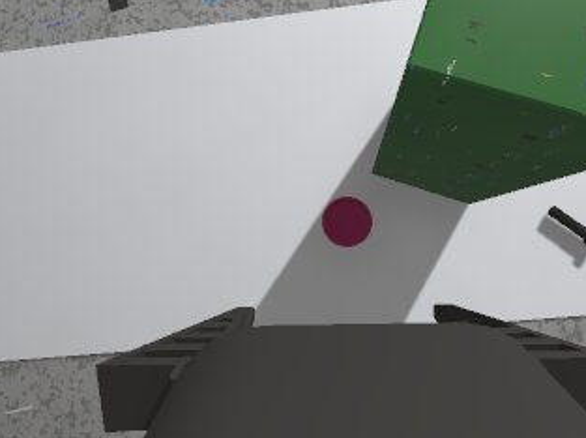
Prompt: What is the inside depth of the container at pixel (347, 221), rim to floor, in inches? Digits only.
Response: 0.7

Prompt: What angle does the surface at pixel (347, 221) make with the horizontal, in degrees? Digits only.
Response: 0

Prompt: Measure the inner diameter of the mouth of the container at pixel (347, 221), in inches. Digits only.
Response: 1.3

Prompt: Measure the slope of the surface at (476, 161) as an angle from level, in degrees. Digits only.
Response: 90

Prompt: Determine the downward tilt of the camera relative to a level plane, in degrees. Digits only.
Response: 81

